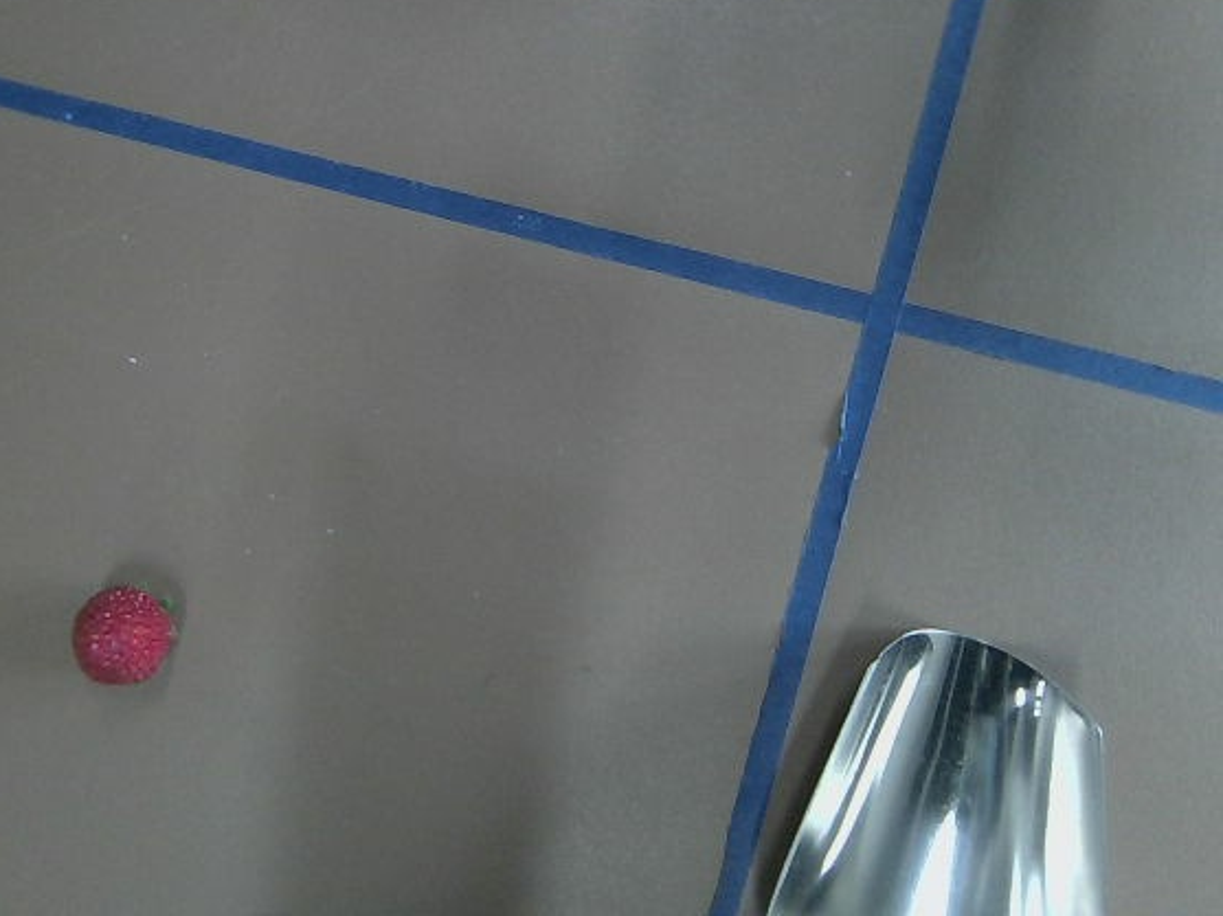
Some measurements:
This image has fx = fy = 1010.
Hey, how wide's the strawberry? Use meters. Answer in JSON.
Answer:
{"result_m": 0.030}
